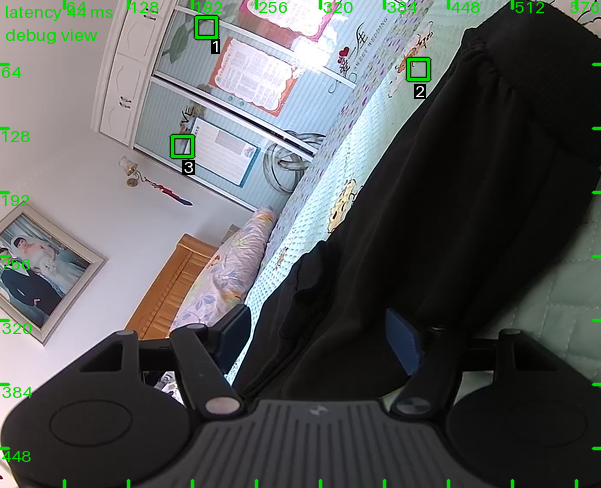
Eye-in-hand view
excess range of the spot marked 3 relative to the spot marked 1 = 0.7 metres
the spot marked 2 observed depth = 0.4 metres
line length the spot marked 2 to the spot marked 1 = 2.3 metres
